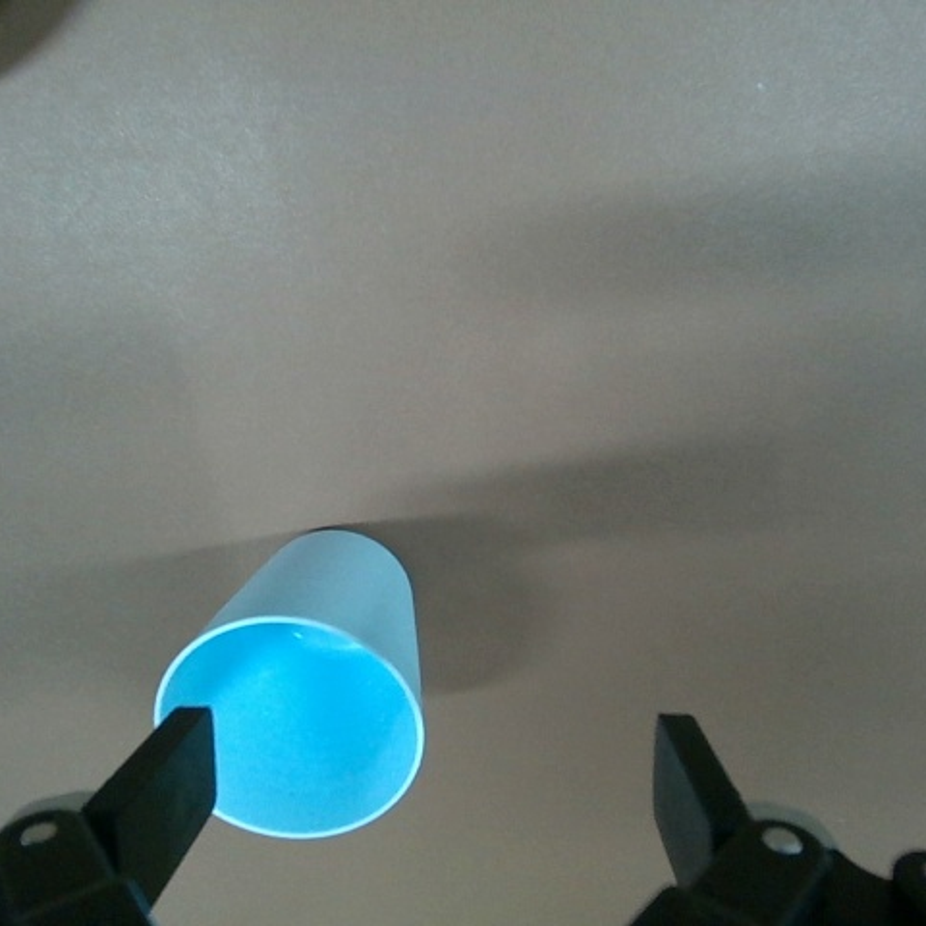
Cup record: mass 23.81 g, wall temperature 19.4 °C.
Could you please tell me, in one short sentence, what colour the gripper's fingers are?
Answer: The gripper's fingers are black.
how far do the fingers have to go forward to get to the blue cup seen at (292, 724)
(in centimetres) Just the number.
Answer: 9.6
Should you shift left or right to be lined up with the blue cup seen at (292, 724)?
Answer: left
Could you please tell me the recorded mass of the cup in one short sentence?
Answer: The cup's recorded mass is 23.81 g.
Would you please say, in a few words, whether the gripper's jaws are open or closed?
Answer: Open, spread apart
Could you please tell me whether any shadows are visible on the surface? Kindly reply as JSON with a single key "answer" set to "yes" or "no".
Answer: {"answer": "yes"}
